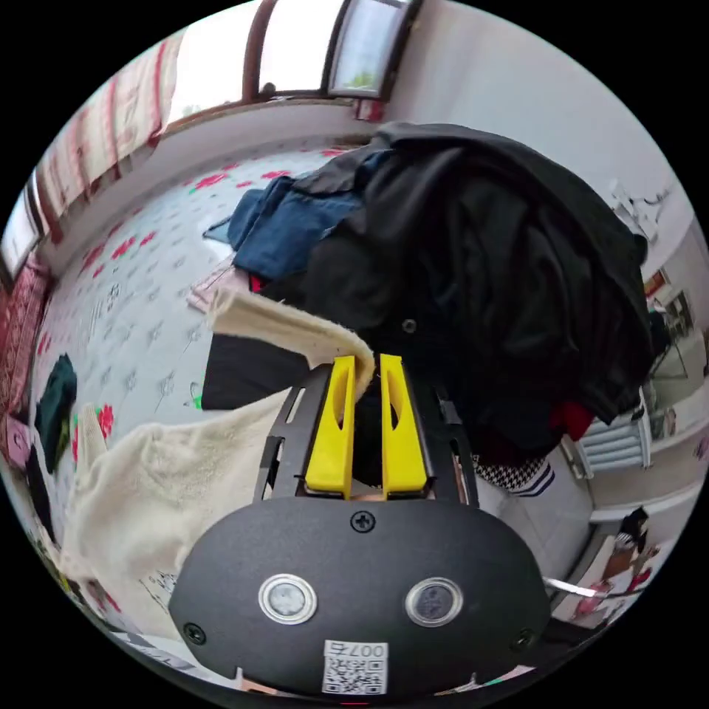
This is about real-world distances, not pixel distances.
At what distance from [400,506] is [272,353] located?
0.305 m

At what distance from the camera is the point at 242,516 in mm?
43

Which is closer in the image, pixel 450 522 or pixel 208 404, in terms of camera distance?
pixel 450 522

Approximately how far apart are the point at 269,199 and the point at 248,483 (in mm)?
523

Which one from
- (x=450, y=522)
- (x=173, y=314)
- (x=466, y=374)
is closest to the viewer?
(x=450, y=522)

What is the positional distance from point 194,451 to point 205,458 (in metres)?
0.023

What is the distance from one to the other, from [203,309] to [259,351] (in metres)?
0.168

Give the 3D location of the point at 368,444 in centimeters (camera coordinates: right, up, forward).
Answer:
(1.4, -10.5, 25.7)

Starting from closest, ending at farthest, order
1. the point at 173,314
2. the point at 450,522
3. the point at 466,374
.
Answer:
1. the point at 450,522
2. the point at 466,374
3. the point at 173,314

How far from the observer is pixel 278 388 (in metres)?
0.293

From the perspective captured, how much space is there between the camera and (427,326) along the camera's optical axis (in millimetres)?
231

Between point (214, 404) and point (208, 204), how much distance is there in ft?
2.454

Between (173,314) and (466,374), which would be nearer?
(466,374)

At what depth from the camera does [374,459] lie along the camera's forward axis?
26.0 cm

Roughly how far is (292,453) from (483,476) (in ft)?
1.169

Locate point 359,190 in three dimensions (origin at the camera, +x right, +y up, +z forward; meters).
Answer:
(0.003, 0.277, 0.267)

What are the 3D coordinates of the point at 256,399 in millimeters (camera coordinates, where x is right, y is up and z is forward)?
(-150, -54, 285)

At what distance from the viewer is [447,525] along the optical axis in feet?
0.136

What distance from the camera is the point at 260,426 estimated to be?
26.6cm

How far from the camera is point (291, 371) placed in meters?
0.300

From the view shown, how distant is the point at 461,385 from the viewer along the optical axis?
0.244 m

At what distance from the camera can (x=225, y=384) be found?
0.942 feet

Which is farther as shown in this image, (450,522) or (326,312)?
(326,312)
